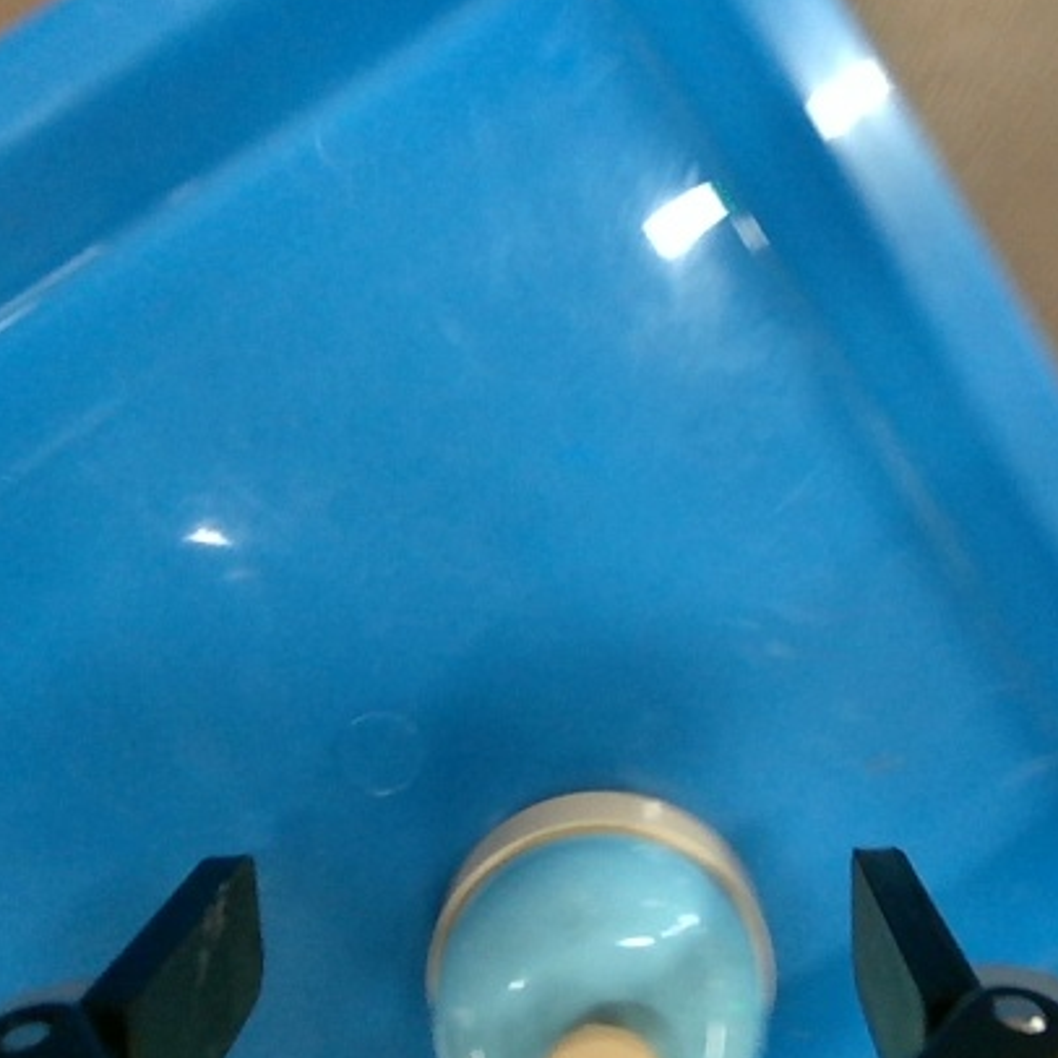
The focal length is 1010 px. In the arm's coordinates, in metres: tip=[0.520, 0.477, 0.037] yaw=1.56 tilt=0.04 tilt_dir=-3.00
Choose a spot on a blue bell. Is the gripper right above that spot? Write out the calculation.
Blue bell: pixel (603, 983)
Going straight down, the gripper lands at: (563, 809)
Offset right in the image ≈ 0.007 m
Offset up in the image ≈ -0.022 m
Image right, in the arm's axes = (cos(yaw), sin(yaw)) = (cos(1.56), sin(1.56)) = (0.011, 1.000)
Image up, in the arm's axes = (-sin(yaw), cos(yaw)) = (-1.000, 0.011)
Move = offset right * image right + offset up * image up = 0.007 * (0.011, 1.000) + (-0.022) * (-1.000, 0.011) = (0.022, 0.007) m
Goal = tip + move = (0.520, 0.477) + (0.022, 0.007) = (0.542, 0.484) m
Distance to move = sqrt(0.022^2 + 0.007^2) = 0.023 m
Lined up (within 0.02 m)? 0.023 >= 0.02, so no
